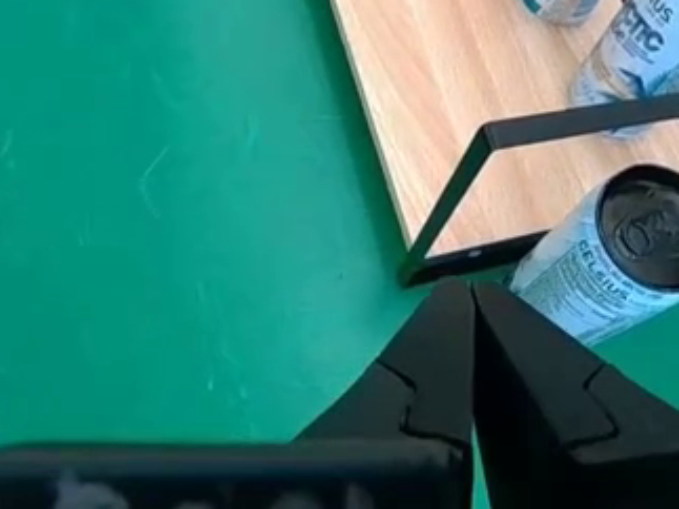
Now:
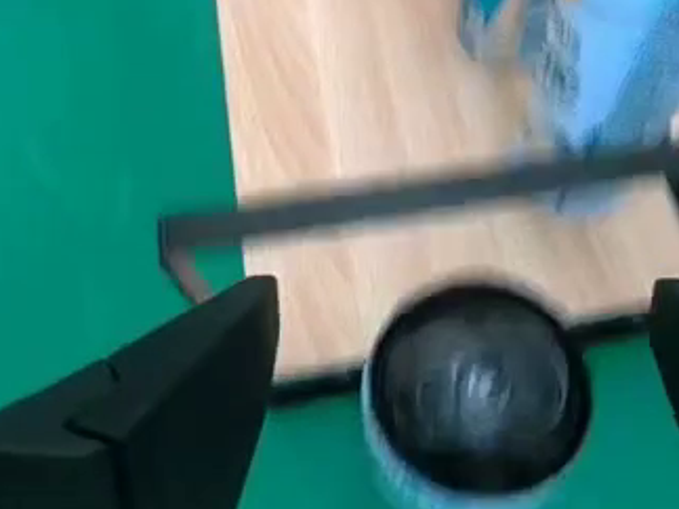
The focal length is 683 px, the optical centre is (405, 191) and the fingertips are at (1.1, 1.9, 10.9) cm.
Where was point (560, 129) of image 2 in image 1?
[637, 73]
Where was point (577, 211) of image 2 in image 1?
[624, 135]
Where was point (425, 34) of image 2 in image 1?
out of view
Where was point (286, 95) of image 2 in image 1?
[395, 39]
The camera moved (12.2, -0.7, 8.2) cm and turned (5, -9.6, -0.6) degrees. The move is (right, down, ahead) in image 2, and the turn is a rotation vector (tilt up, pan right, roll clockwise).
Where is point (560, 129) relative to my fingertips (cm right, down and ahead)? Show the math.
Match in image 1: (637, 73)
Lens distortion: small
With the camera's turn undone = (637, 73) rotated by (-5, 9.6, 0.6) degrees = (771, 130)
Disparity in x = 771 - 560 = 211 px
Pixels from centre = 771 - 405 = 366 px
Depth = (focal length * move right - pixels from centre * move ahead) / disparity = (683 * 12.2 - 366 * 8.2) / 211 = (8332.6 - 3001.2) / 211 = 5331.4 / 211 = 25.3 cm
Right of the camera = (x - centre x) * depth / focal length = (560 - 405) * 25.3 / 683 = 5.7 cm
Down from the camera = (y - centre y) * depth / focal length = (129 - 191) * 25.3 / 683 = -2.3 cm
Offset = (right, down, depth) - fingertips = (5.7, -2.3, 25.3) - (1.1, 1.9, 10.9) = (4.6, -4.2, 14.4) cm
If I closed now, would that point be between the fingertips? no
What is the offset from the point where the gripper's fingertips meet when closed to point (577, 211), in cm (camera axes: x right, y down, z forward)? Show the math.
Match in image 1: (624, 135)
Lens distortion: small
With the camera's turn undone = (624, 135) rotated by (-5, 9.6, 0.6) degrees = (758, 196)
Disparity in x = 758 - 577 = 181 px
Pixels from centre = 758 - 405 = 353 px
Depth = (focal length * move right - pixels from centre * move ahead) / disparity = (683 * 12.2 - 353 * 8.2) / 181 = (8332.6 - 2894.6) / 181 = 5438 / 181 = 30.0 cm
Right of the camera = (x - centre x) * depth / focal length = (577 - 405) * 30.0 / 683 = 7.6 cm
Down from the camera = (y - centre y) * depth / focal length = (211 - 191) * 30.0 / 683 = 0.9 cm
Offset = (right, down, depth) - fingertips = (7.6, 0.9, 30.0) - (1.1, 1.9, 10.9) = (6.5, -1.0, 19.1) cm
If I closed now, would that point be between the fingertips? no
